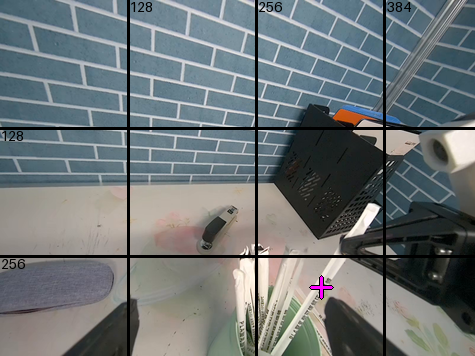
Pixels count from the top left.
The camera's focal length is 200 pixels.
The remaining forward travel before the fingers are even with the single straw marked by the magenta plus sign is 8 cm.
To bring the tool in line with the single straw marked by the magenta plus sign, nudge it right.
